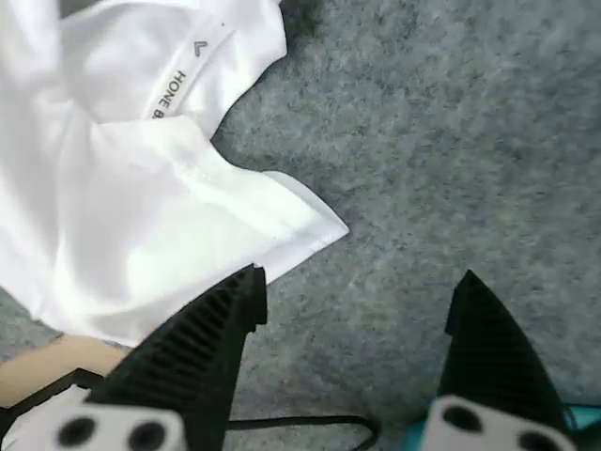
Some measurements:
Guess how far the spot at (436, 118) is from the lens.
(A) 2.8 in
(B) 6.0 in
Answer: B
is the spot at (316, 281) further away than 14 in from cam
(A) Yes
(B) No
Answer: B
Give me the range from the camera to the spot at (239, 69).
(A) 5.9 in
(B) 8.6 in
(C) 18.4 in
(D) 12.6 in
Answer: A
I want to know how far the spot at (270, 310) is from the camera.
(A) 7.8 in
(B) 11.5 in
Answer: A
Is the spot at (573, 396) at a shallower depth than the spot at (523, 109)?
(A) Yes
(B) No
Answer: B
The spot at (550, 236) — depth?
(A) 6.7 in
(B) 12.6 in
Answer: A
